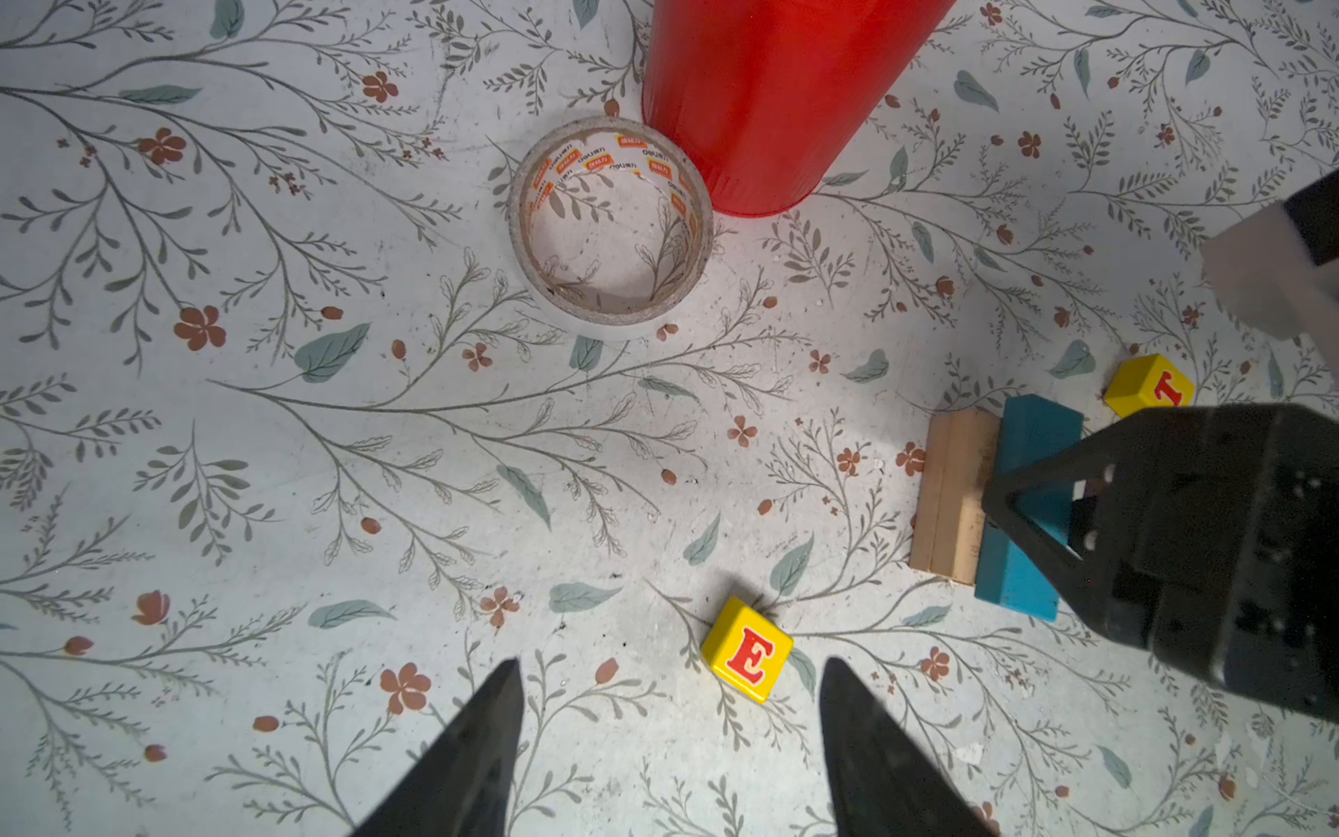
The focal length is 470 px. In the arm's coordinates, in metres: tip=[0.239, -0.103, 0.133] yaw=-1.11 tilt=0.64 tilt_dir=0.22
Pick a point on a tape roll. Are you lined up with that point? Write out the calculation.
Tape roll: pixel (607, 201)
Where the gripper would land, going straight down: (617, 582)
Error right in the image ≈ -0.006 m
Error up in the image ≈ 0.172 m
Image right, in the arm's axes = (cos(yaw), sin(yaw)) = (cos(-1.11), sin(-1.11)) = (0.445, -0.896)
Image up, in the arm's axes = (-sin(yaw), cos(yaw)) = (0.896, 0.445)
Move = error right * image right + error up * image up = -0.006 * (0.445, -0.896) + 0.172 * (0.896, 0.445) = (0.151, 0.082) m
Goal = tip + move = (0.239, -0.103) + (0.151, 0.082) = (0.390, -0.021) m
Distance to move = sqrt(0.151^2 + 0.082^2) = 0.172 m
Lined up (within 0.02 m)? 0.172 >= 0.02, so no
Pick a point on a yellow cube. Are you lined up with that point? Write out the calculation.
Yellow cube: pixel (746, 649)
Where the gripper would land, going straight down: (617, 582)
Error right in the image ≈ 0.055 m
Error up in the image ≈ -0.025 m
Image right, in the arm's axes = (cos(yaw), sin(yaw)) = (cos(-1.11), sin(-1.11)) = (0.445, -0.896)
Image up, in the arm's axes = (-sin(yaw), cos(yaw)) = (0.896, 0.445)
Move = error right * image right + error up * image up = 0.055 * (0.445, -0.896) + (-0.025) * (0.896, 0.445) = (0.002, -0.060) m
Goal = tip + move = (0.239, -0.103) + (0.002, -0.060) = (0.241, -0.163) m
Distance to move = sqrt(0.002^2 + (-0.060)^2) = 0.060 m
Lined up (within 0.02 m)? 0.060 >= 0.02, so no
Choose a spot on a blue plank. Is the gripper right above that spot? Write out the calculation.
Blue plank: pixel (1039, 428)
Where the gripper would land, going straight down: (617, 582)
Error right in the image ≈ 0.185 m
Error up in the image ≈ 0.063 m
Image right, in the arm's axes = (cos(yaw), sin(yaw)) = (cos(-1.11), sin(-1.11)) = (0.445, -0.896)
Image up, in the arm's axes = (-sin(yaw), cos(yaw)) = (0.896, 0.445)
Move = error right * image right + error up * image up = 0.185 * (0.445, -0.896) + 0.063 * (0.896, 0.445) = (0.139, -0.138) m
Goal = tip + move = (0.239, -0.103) + (0.139, -0.138) = (0.378, -0.241) m
Distance to move = sqrt(0.139^2 + (-0.138)^2) = 0.196 m
Lined up (within 0.02 m)? 0.196 >= 0.02, so no
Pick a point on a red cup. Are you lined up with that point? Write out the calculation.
Red cup: pixel (769, 77)
Where the gripper would land, going straight down: (617, 582)
Error right in the image ≈ 0.045 m
Error up in the image ≈ 0.172 m
Image right, in the arm's axes = (cos(yaw), sin(yaw)) = (cos(-1.11), sin(-1.11)) = (0.445, -0.896)
Image up, in the arm's axes = (-sin(yaw), cos(yaw)) = (0.896, 0.445)
Move = error right * image right + error up * image up = 0.045 * (0.445, -0.896) + 0.172 * (0.896, 0.445) = (0.174, 0.036) m
Goal = tip + move = (0.239, -0.103) + (0.174, 0.036) = (0.413, -0.067) m
Distance to move = sqrt(0.174^2 + 0.036^2) = 0.178 m
Lined up (within 0.02 m)? 0.178 >= 0.02, so no
